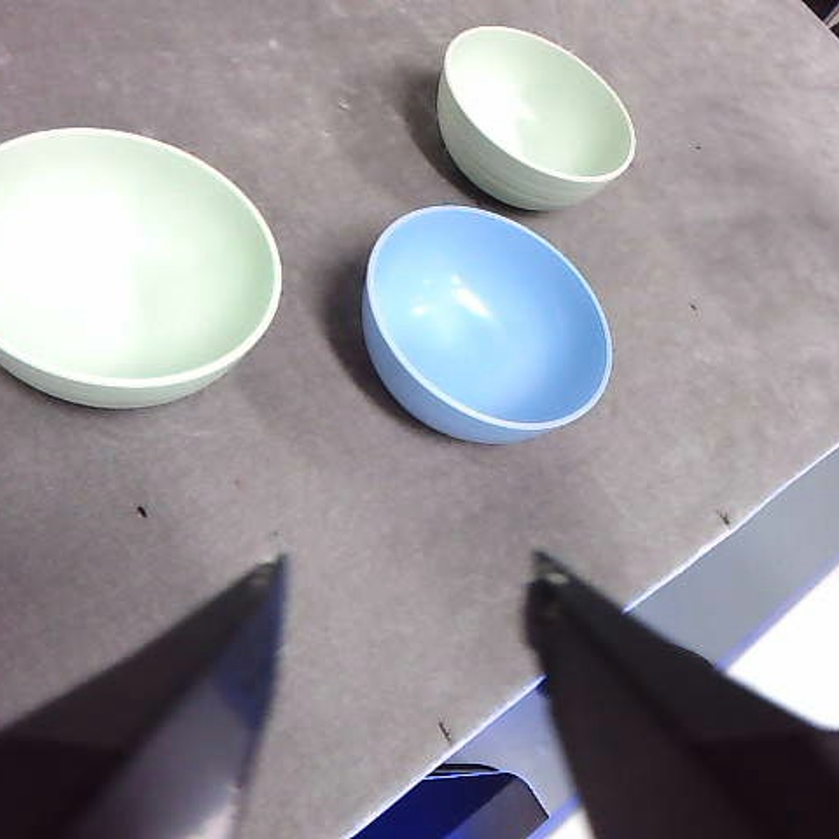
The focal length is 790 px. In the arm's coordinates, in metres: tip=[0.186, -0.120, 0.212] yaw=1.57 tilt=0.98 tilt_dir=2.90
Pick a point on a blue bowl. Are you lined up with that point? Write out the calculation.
Blue bowl: at (486, 322)
Where the gripper would land, going straight down: (221, 785)
Error right in the image ≈ 0.119 m
Error up in the image ≈ 0.248 m
Image right, in the arm's axes = (cos(yaw), sin(yaw)) = (cos(1.57), sin(1.57)) = (0.001, 1.000)
Image up, in the arm's axes = (-sin(yaw), cos(yaw)) = (-1.000, 0.001)
Move = error right × image right + error up × image up = 0.119 × (0.001, 1.000) + 0.248 × (-1.000, 0.001) = (-0.248, 0.119) m
New position = tip + move = (0.186, -0.120) + (-0.248, 0.119) = (-0.062, -0.001) m
Length of the move = √((-0.248)² + 0.119²) = 0.275 m
Lined up (within 0.02 m)? 0.275 ≥ 0.02, so no
